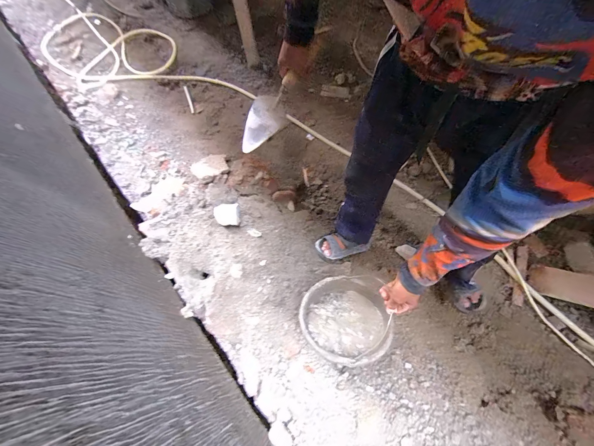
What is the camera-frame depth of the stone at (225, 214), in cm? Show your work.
Edge pixels: (213, 214), (239, 214)
True size across the line of sight: about 9.8 cm
Size in the image = 239 - 213 = 26 px
Focal length: about 260 px
Distance = focal length * true size / size in the image = 260 * 9.8 / 26 = 98.0 cm
